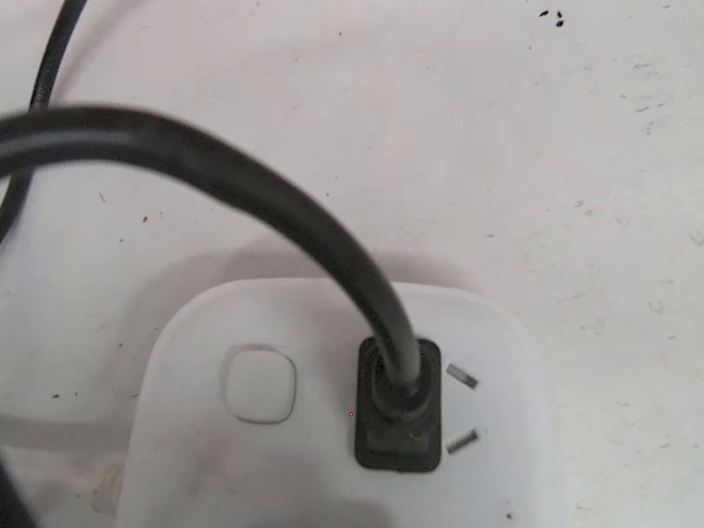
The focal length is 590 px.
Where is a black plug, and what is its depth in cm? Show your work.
Location: (398, 413)
Endpoints: (355, 405), (441, 405)
Apparent span = 441 - 355 = 86 px
True span ~ 1.8 cm
Distance = focal length * true span / apparent span = 590 * 1.8 / 86 = 12.3 cm
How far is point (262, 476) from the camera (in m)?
0.126
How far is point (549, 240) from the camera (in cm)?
17.1
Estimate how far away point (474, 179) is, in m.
0.179
